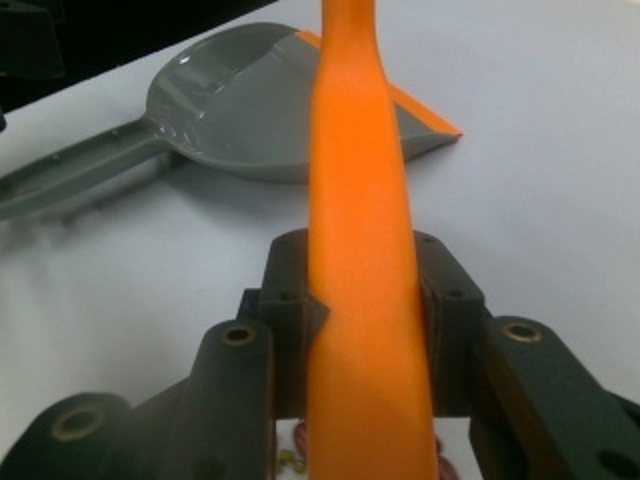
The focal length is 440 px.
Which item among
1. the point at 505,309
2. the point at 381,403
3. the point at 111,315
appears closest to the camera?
the point at 381,403

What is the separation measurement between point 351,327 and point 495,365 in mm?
24

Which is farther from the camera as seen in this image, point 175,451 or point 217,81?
point 217,81

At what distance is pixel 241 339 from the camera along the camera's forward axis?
0.072 m

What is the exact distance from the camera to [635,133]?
9.21 inches

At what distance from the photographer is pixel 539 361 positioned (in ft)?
0.203

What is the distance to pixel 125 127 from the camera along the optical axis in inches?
9.51

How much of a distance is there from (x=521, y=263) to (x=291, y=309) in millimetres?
153

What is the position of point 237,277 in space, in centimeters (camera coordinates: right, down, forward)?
(-4.1, 1.8, 21.2)

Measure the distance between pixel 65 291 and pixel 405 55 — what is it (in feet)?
0.880

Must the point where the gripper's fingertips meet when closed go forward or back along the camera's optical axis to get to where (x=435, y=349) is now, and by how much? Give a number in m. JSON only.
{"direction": "back", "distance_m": 0.037}

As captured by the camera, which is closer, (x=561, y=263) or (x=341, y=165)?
(x=341, y=165)

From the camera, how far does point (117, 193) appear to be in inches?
10.44

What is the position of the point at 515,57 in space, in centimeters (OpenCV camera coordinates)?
(13.1, -12.3, 29.3)

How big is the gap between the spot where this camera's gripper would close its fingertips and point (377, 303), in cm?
3.6

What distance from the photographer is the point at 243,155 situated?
0.267 metres

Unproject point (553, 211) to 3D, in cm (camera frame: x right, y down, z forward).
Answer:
(11.2, -1.4, 21.0)

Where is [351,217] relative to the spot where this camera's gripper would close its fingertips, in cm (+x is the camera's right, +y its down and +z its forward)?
(-0.1, -1.3, -3.3)

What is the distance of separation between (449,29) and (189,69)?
7.71 inches

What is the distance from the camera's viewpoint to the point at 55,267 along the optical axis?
234 mm

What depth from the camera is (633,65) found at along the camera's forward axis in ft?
0.885

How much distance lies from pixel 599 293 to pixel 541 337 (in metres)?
0.139

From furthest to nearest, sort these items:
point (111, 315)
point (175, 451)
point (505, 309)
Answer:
point (111, 315)
point (505, 309)
point (175, 451)

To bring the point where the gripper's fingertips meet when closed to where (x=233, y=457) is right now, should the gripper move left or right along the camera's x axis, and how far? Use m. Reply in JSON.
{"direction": "left", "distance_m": 0.016}

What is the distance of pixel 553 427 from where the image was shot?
0.049 m

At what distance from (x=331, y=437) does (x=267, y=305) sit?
0.024 m
